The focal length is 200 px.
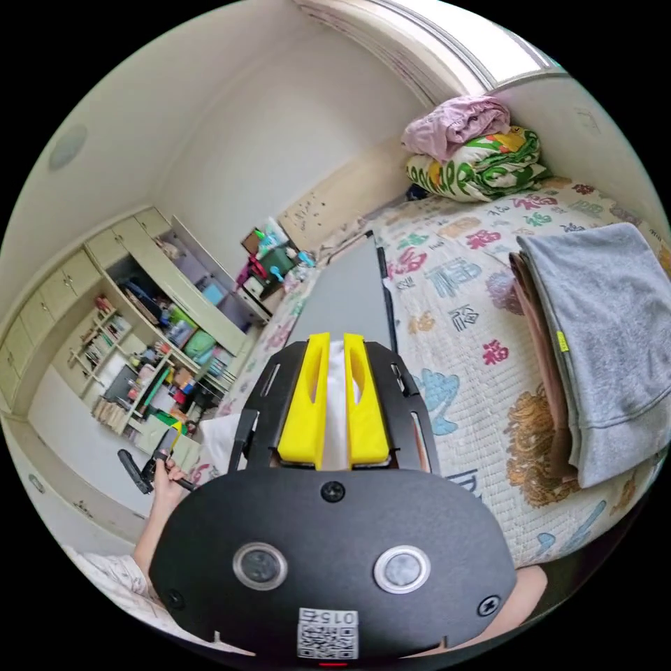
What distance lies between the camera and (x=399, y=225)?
1.43m

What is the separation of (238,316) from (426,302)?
3.98 meters

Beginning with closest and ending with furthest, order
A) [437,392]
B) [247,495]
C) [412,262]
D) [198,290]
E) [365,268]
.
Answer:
[247,495] < [437,392] < [412,262] < [365,268] < [198,290]

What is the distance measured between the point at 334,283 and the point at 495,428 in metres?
1.20

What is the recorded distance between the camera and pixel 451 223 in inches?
36.95

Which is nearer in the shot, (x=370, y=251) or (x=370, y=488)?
(x=370, y=488)

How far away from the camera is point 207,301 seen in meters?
3.13

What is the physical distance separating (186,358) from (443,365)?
3397 mm

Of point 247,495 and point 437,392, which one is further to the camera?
point 437,392

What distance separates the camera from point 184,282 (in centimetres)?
277.6

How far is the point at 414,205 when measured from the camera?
1.61 m

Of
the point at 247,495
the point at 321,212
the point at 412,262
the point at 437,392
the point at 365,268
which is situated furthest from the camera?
the point at 321,212

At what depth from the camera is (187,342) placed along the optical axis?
2756 mm

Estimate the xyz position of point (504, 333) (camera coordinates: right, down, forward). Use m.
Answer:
(0.405, -0.018, 0.374)

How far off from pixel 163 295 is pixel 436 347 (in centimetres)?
383.2

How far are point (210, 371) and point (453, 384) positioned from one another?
3522 millimetres

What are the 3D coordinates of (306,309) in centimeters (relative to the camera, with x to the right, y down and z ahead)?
(-20.1, -20.5, 126.7)

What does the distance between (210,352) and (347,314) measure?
3143mm

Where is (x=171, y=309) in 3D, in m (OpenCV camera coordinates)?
(-2.767, -0.535, 2.588)

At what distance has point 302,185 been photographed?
86.14 inches

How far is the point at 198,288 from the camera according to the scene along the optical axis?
311.2 cm

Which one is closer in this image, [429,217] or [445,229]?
[445,229]

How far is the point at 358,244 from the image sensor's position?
1.70 meters
